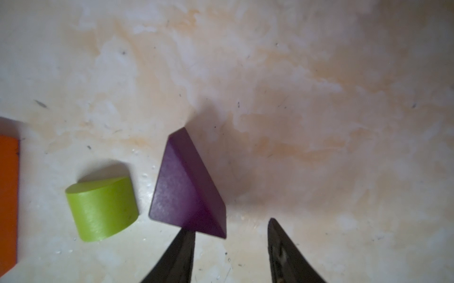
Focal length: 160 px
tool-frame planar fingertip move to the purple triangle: left: 2 centimetres, then up: 3 centimetres
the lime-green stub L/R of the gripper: left
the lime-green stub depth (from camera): 9 centimetres
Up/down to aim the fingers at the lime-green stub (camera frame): up
